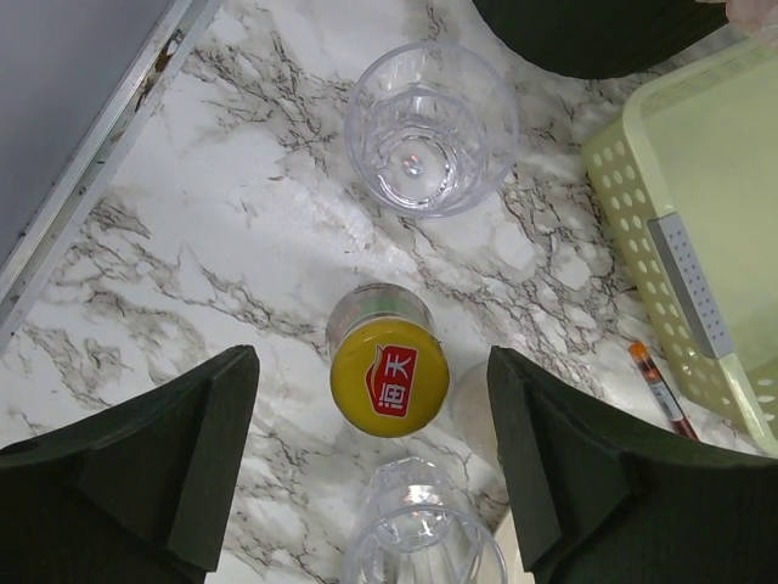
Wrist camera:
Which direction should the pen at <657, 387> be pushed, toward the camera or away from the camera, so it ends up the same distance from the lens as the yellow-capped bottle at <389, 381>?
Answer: Toward the camera.
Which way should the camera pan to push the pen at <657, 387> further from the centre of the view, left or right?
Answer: Left.
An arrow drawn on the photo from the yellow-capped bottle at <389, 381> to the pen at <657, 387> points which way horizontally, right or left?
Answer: Right.
